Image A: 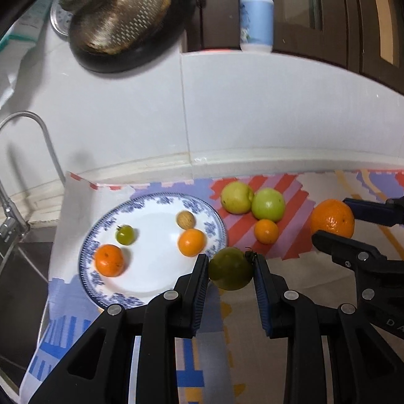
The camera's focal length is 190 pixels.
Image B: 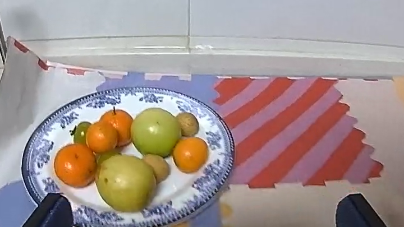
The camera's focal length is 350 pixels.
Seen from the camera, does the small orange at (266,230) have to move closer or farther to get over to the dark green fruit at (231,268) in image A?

closer

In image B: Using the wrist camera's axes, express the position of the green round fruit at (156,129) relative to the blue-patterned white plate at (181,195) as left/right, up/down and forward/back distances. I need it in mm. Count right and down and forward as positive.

-25, -57, 25

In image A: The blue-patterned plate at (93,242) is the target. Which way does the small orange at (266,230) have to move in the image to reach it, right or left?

left

